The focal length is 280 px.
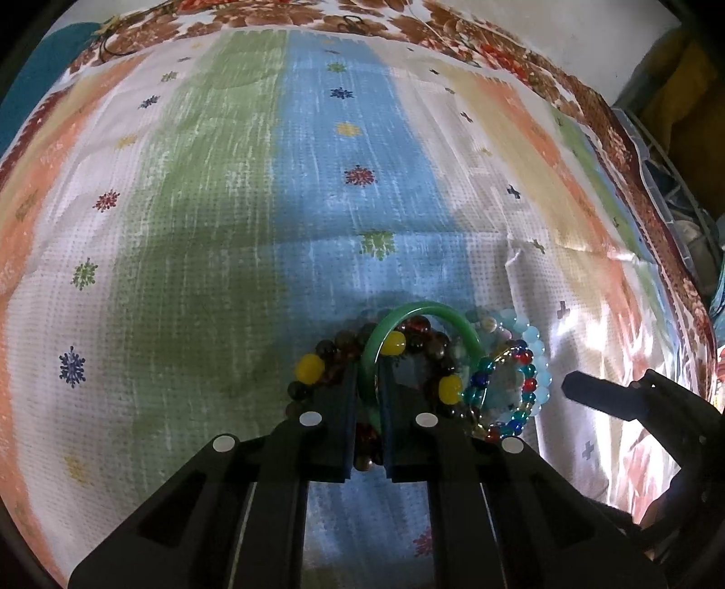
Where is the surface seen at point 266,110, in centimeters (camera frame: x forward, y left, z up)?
(17.8, 8.2, 15.3)

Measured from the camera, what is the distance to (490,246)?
0.178 metres

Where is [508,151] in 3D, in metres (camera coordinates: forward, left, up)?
(0.247, -0.155, 0.163)

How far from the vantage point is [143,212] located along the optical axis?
0.126 m

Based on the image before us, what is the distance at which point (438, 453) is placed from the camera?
62 mm

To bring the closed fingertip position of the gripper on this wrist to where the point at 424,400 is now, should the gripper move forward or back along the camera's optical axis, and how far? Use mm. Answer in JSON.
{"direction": "back", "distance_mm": 42}

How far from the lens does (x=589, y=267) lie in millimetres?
217

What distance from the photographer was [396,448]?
68mm

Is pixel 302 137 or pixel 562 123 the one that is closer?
pixel 302 137

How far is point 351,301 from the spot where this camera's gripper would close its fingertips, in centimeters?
3.7

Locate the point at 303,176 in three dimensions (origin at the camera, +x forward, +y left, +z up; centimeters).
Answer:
(16.4, 4.1, 7.9)

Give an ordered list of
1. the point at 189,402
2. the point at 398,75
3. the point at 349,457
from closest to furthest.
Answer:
the point at 349,457 < the point at 189,402 < the point at 398,75

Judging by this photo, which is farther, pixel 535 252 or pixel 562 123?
pixel 562 123

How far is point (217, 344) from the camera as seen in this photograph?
119 millimetres

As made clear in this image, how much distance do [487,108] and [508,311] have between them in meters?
0.303

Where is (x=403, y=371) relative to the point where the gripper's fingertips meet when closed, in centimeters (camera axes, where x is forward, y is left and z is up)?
(1.0, -1.9, -0.3)

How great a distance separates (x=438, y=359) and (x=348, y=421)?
68mm

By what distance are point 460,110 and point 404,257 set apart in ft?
0.750

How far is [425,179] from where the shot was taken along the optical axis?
18.8cm

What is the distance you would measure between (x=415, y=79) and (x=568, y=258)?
0.265 m

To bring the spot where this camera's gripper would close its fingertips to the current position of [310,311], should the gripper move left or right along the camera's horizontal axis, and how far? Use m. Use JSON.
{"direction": "left", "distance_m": 0.028}

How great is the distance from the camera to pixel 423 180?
0.188 m

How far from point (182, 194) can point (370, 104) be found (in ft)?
0.591

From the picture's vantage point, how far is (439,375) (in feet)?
0.430

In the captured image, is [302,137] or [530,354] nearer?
[530,354]

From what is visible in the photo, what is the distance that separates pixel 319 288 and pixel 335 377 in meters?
0.047

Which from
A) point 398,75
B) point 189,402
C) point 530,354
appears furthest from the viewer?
point 398,75
